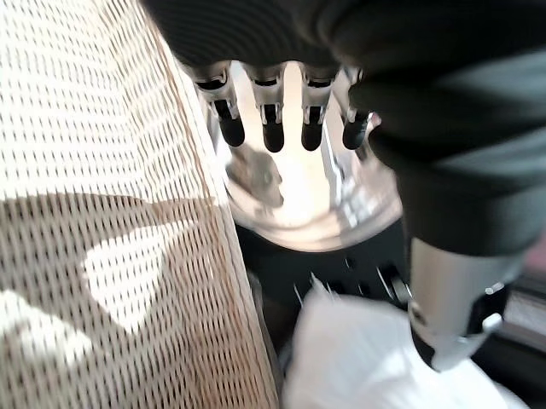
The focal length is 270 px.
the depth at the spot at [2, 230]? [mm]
About 169 millimetres from the camera.
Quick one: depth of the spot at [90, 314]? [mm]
Roughly 193 millimetres.
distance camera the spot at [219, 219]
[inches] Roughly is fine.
That's 9 inches.
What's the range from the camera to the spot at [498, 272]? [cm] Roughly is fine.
Close to 6 centimetres.
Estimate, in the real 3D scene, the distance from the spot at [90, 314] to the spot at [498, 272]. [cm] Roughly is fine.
About 24 centimetres.
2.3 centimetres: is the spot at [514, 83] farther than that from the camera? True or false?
true
